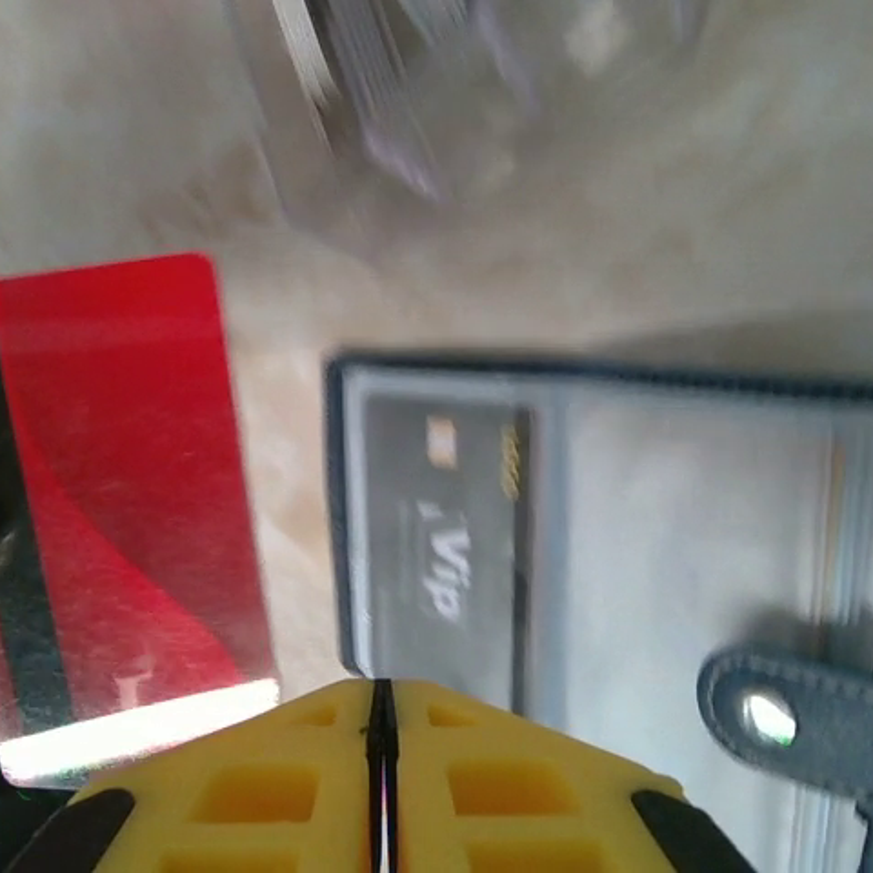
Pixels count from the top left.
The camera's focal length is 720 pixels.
Question: Compute the x-y correction (tool frame, no approach) needed to point the gripper at the red credit card at x=90, y=491.
A: right 4.5 cm / up 1.9 cm
B: left 4.5 cm / up 1.9 cm
Answer: B

Question: How far must the arm move sideways so the gripper is aligned with the black VIP card at x=450, y=546?
Answer: right 1.8 cm

Question: In gripper-forward terms, how far away is the black VIP card at x=450, y=546 from the tips?
A: 5.9 cm
B: 12.5 cm
C: 4.1 cm
D: 8.6 cm
Answer: D

Question: How far to go forward till I'm level with the red credit card at x=90, y=491?
A: 5.1 cm
B: 2.6 cm
Answer: B

